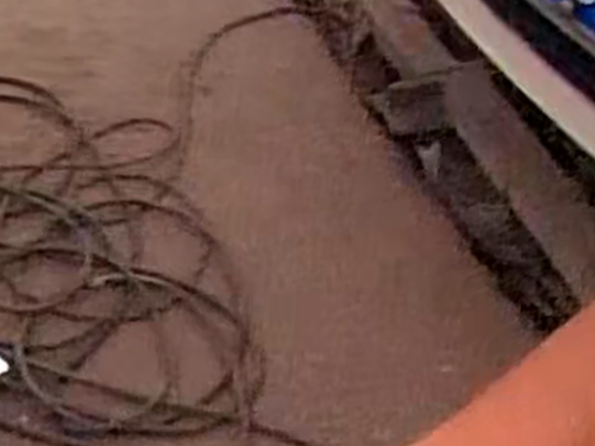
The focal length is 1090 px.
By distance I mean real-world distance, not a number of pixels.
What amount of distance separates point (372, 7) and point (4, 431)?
3.204ft

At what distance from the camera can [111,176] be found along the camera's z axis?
1384 millimetres

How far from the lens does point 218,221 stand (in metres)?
1.358

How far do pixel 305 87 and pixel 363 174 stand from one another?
0.641ft

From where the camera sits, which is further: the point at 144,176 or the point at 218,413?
the point at 144,176

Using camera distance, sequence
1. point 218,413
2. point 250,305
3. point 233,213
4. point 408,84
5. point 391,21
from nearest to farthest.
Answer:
point 218,413
point 250,305
point 233,213
point 408,84
point 391,21

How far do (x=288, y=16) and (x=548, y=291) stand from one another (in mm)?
638

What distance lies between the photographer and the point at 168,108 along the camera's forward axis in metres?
1.513

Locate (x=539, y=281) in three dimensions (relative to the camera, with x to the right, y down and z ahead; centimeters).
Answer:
(29.5, 7.1, 137.7)

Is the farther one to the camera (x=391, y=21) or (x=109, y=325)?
(x=391, y=21)

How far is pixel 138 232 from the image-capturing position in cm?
129.6

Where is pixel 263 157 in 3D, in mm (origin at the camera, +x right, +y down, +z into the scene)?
(-46, -89, 1476)

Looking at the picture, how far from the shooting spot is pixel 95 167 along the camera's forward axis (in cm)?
139.9

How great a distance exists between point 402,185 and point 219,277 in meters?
0.317

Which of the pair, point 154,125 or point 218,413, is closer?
point 218,413

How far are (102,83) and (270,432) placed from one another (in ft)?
2.274

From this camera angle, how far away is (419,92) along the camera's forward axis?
1.560 metres

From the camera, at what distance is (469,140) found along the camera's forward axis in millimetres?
1519

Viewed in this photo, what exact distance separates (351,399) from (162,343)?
0.206 metres

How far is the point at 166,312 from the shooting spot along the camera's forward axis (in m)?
1.199

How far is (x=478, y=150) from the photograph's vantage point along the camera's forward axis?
1512 millimetres

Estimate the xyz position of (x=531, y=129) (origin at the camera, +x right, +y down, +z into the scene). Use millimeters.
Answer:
(319, -129, 1535)

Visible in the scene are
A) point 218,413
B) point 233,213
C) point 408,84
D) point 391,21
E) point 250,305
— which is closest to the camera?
point 218,413
